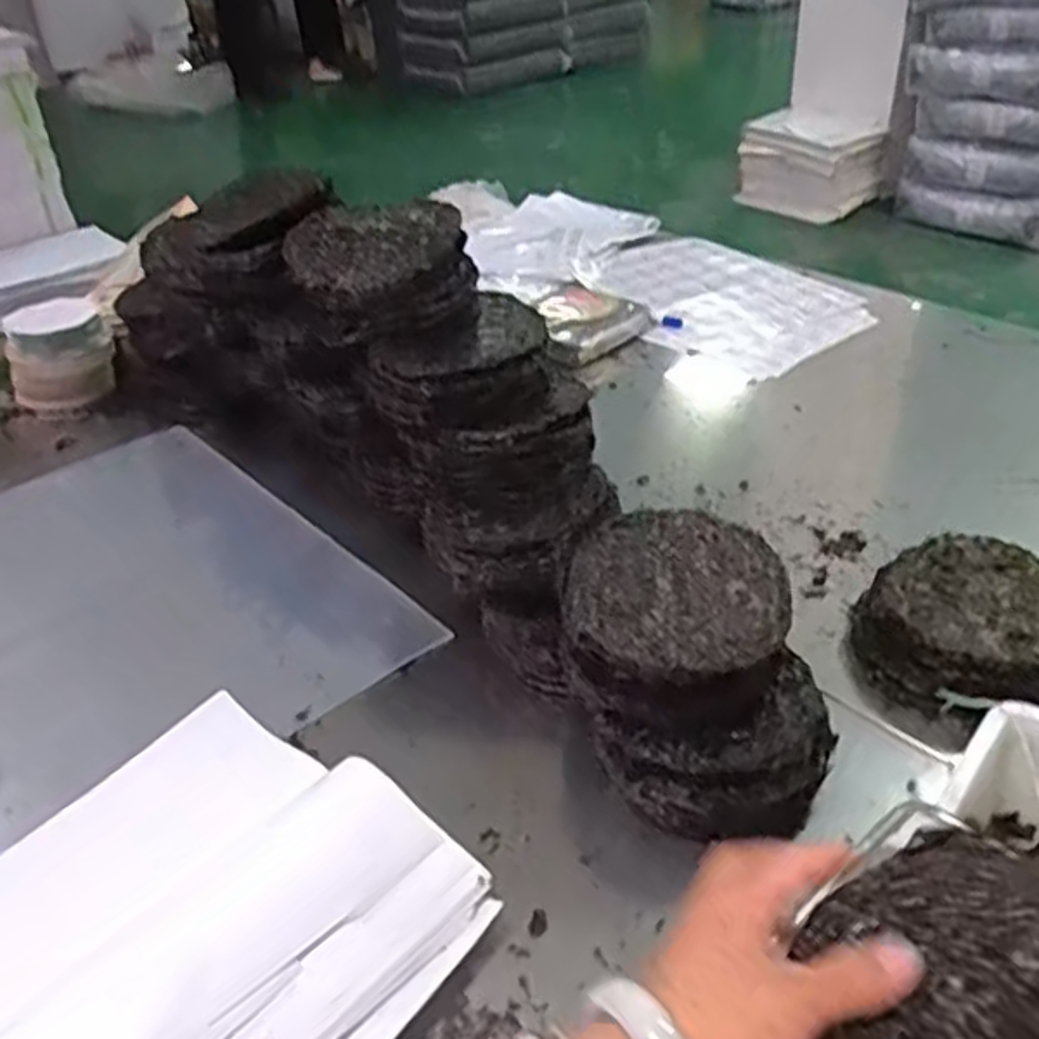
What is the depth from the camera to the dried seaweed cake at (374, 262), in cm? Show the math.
Edges: (284, 259), (464, 243)
Real size across the view ~ 20.4 cm
Size in pixels = sqrt((464 - 284)**2 + (259 - 243)**2) = 181 px
Focal length ~ 1000 px
Distance from the camera = focal length * real size / size in pixels = 1000 * 20.4 / 181 = 112.7 cm
